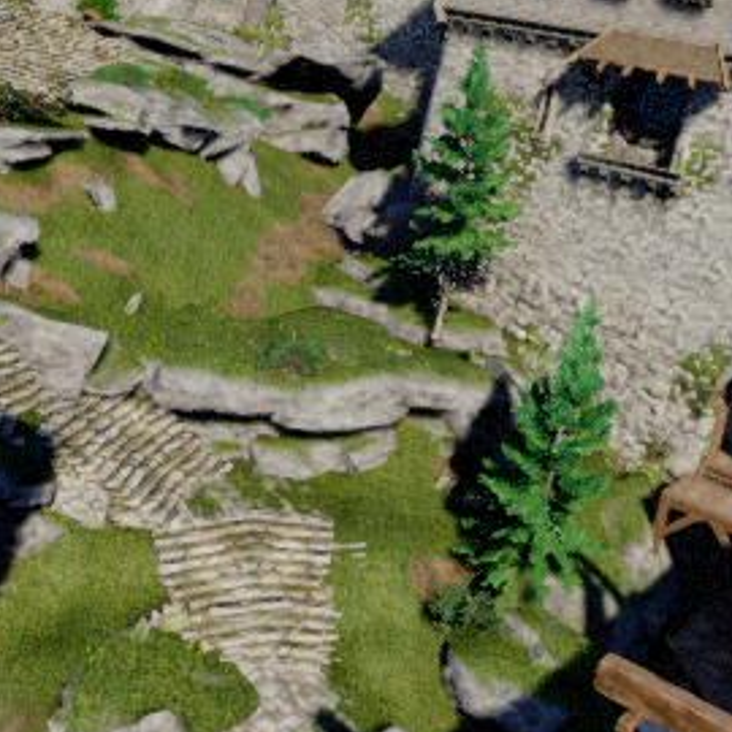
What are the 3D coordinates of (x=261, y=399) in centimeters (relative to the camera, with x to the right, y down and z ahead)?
(-275, 75, 2681)

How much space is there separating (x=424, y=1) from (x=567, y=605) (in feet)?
125

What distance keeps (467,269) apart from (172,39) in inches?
673

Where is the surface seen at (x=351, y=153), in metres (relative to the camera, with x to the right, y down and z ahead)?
(-0.74, -11.27, 45.72)

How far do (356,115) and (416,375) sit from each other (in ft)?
71.4

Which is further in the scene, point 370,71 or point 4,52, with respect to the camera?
point 370,71

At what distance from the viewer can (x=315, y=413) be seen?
2683 cm

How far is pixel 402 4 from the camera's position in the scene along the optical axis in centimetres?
5134

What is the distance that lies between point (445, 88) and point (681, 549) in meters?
19.7

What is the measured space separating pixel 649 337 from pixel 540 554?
10.1 metres

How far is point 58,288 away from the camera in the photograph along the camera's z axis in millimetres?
27258

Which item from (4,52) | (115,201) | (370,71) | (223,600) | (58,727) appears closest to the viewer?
(58,727)

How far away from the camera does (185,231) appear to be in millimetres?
31988

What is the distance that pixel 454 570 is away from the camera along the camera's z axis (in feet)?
83.1

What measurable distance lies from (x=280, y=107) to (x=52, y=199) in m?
14.3

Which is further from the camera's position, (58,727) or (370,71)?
(370,71)

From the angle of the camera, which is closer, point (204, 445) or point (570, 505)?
point (570, 505)

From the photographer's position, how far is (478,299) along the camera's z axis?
1322 inches

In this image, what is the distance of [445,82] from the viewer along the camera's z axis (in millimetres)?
34413

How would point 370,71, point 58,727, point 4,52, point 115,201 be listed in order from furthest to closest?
point 370,71 > point 4,52 > point 115,201 > point 58,727

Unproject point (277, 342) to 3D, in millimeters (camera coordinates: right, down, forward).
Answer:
(-2447, -882, 27702)

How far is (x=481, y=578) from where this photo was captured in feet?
84.0

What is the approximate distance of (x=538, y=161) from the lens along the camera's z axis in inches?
1264
